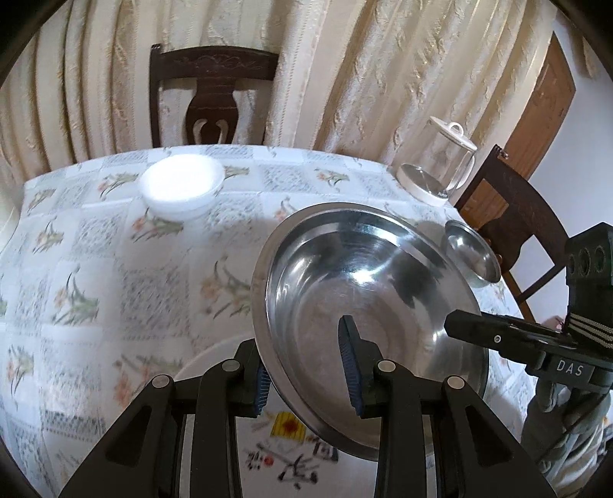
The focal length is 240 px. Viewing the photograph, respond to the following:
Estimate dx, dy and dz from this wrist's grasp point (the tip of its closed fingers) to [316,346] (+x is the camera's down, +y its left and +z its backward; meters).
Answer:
(0.020, -0.006, -0.013)

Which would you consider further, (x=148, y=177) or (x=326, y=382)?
(x=148, y=177)

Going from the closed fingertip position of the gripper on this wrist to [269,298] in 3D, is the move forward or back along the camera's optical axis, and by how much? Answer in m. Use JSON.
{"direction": "back", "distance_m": 0.025}

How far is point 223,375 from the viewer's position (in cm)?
7.3

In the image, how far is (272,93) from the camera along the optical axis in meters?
0.489

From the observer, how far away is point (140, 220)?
25.7 centimetres

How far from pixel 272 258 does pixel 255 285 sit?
1.8cm

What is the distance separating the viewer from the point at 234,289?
9.45 inches

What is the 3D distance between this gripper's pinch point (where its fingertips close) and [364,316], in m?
0.056

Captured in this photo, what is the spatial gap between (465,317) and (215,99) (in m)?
0.718

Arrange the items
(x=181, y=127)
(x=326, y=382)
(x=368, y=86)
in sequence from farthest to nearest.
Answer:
(x=368, y=86), (x=181, y=127), (x=326, y=382)

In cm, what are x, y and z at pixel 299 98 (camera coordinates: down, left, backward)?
(-41.4, 1.9, -50.2)

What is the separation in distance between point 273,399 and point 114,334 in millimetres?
168

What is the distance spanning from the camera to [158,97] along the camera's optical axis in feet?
1.469

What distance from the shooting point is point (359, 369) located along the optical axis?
7.9 centimetres

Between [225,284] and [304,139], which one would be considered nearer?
[225,284]

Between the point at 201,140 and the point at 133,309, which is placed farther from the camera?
the point at 201,140

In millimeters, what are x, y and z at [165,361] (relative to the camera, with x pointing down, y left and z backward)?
(92, 128, -172)

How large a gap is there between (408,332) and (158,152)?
0.465 metres

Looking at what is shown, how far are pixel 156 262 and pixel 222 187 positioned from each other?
0.531 feet

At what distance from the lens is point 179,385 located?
69mm

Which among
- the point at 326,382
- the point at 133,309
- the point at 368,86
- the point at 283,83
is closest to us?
the point at 326,382

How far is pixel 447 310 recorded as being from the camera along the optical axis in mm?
161

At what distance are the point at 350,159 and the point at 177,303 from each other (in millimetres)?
461

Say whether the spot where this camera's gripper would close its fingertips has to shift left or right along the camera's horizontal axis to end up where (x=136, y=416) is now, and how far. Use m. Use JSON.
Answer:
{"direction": "left", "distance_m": 0.053}

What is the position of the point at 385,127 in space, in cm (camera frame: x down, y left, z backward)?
(-46.7, -27.7, -70.8)

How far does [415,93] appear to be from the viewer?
1.834 feet
